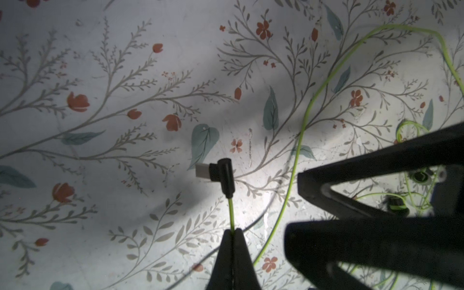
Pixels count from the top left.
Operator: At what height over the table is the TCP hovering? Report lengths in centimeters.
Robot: The tips are 3.4 cm up.
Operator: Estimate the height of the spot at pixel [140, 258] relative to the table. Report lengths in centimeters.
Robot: Its height is 0.0 cm.
